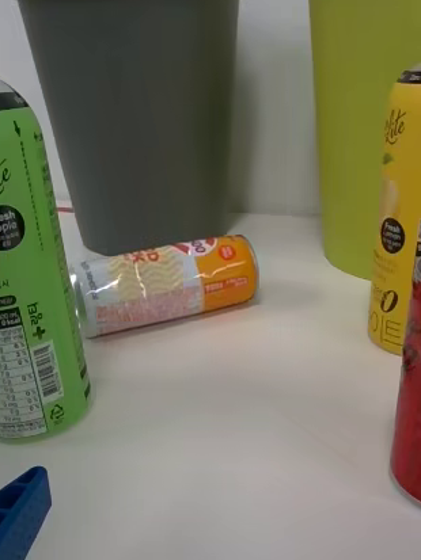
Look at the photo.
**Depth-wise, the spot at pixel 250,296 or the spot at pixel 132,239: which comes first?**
The spot at pixel 250,296

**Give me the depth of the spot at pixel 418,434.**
8.2 in

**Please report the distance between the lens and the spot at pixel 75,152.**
19.8 in

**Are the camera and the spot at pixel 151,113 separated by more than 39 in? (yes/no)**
No

